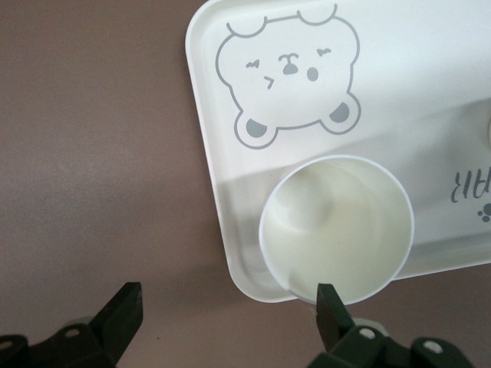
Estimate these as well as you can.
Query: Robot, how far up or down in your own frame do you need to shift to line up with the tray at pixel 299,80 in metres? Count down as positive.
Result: -0.134
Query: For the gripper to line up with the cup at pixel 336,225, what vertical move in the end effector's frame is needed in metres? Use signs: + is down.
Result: -0.029
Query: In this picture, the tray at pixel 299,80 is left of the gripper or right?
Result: right
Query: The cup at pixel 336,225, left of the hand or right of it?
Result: right
